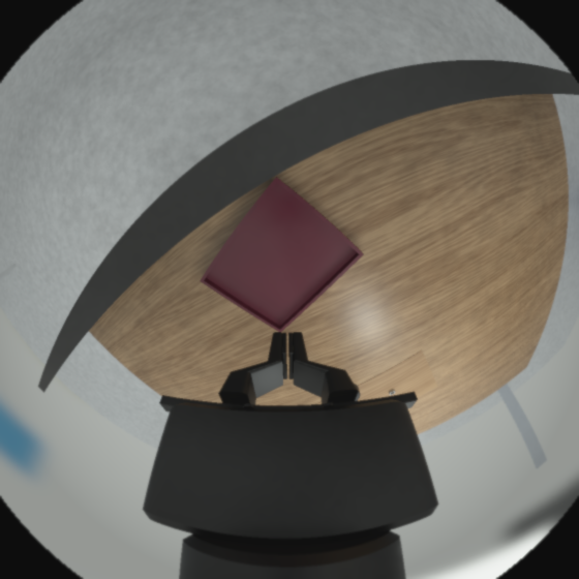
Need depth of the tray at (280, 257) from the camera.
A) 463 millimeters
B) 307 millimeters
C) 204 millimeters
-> B
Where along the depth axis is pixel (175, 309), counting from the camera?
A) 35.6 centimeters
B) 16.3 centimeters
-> A
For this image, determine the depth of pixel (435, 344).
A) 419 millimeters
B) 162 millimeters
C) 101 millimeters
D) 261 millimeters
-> A
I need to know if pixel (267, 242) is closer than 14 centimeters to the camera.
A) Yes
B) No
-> B
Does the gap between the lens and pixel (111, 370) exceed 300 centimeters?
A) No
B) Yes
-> A
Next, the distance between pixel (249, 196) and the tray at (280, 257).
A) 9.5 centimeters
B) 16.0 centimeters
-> A
